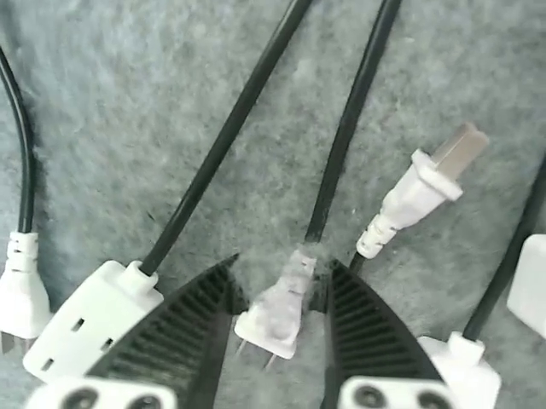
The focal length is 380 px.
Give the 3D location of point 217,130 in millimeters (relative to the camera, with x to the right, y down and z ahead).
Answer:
(-21, -25, 128)

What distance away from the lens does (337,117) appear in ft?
0.411

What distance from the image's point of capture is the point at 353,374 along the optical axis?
0.082 m

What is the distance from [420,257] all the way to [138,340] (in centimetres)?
9.4

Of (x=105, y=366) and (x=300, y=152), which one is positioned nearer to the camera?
(x=105, y=366)

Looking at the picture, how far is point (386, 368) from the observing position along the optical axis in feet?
0.272

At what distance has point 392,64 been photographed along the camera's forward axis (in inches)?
4.74

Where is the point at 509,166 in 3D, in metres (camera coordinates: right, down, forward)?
(0.074, -0.013, 0.126)

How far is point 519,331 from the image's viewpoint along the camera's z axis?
0.140 metres

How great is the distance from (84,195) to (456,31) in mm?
134

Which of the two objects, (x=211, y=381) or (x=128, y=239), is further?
(x=128, y=239)

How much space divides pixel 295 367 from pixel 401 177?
83 mm

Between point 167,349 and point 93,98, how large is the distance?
0.284 feet

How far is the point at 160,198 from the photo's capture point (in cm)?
13.5

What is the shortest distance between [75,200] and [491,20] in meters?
0.148

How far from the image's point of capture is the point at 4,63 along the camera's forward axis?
0.411 ft

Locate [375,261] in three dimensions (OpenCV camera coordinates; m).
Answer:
(0.034, 0.020, 0.137)

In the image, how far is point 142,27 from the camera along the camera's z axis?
0.122 m

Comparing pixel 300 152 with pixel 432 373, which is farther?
pixel 300 152

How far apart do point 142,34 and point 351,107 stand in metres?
0.070

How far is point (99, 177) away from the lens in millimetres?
135
